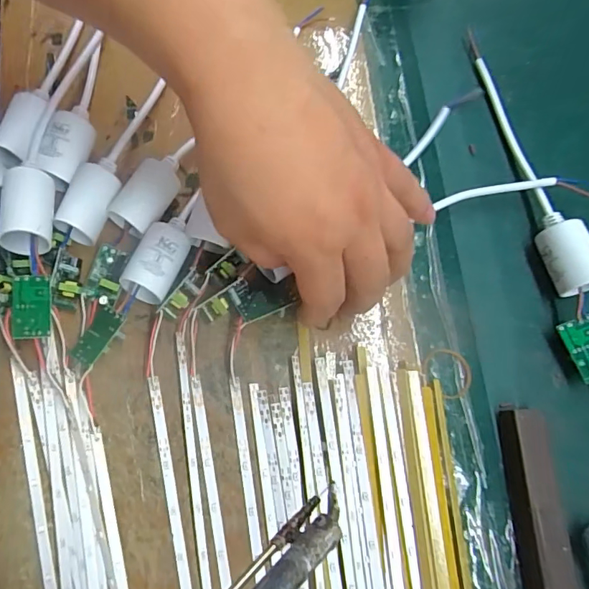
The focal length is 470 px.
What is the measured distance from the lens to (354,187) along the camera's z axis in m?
0.21

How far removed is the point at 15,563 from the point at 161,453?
97 mm

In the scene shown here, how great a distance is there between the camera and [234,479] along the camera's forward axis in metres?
0.27

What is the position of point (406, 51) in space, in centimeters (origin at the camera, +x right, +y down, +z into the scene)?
(8.3, -18.2, 37.3)

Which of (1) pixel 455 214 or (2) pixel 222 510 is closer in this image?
(2) pixel 222 510

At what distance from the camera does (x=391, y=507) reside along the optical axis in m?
0.26

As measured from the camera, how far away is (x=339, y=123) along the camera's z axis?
21.1cm

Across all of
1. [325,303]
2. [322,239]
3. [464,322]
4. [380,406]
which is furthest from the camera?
[464,322]

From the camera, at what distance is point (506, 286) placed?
0.33 m

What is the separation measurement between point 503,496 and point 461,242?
0.533 feet

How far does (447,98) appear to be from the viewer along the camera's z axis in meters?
0.36

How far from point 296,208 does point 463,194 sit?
173 millimetres

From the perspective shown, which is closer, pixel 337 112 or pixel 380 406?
pixel 337 112

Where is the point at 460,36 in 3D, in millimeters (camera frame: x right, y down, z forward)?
(123, -192, 375)

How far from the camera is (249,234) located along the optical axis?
0.22m

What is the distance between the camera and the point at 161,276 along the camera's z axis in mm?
269

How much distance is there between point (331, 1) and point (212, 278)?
23.2cm

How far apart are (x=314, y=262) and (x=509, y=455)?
18.3cm

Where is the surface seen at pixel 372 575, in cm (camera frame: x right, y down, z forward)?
(4.2, 15.3, 25.4)

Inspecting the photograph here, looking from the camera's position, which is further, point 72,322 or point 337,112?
point 72,322

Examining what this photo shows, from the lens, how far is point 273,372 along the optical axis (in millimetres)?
289

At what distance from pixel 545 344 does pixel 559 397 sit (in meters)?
0.03

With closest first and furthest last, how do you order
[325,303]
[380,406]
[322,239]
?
[322,239], [325,303], [380,406]
